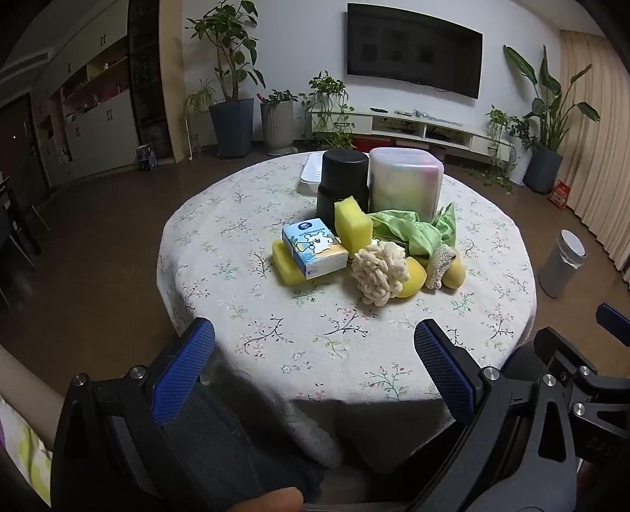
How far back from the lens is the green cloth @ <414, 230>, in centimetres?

29.9 centimetres

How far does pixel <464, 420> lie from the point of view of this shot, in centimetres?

5.5 centimetres

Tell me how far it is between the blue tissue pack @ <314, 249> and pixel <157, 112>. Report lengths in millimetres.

2613 millimetres

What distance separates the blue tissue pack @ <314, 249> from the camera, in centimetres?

26.8 centimetres

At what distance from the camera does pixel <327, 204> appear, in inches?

14.2 inches

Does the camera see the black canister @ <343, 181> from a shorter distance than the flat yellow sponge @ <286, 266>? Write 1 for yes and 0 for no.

0

